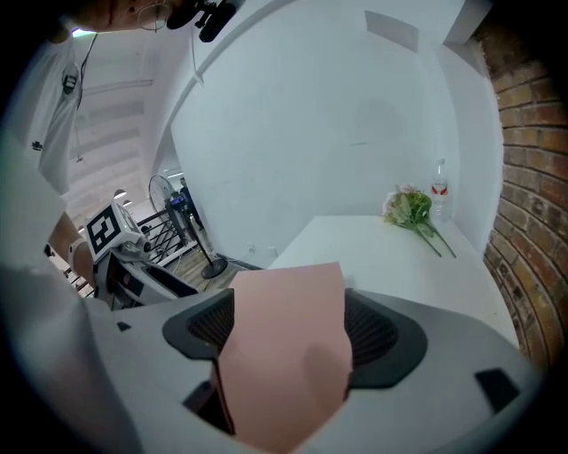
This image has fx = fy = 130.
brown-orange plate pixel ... Not visible
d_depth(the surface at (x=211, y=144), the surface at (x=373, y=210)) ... 446 millimeters
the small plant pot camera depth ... Not visible
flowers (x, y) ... (x=409, y=214)
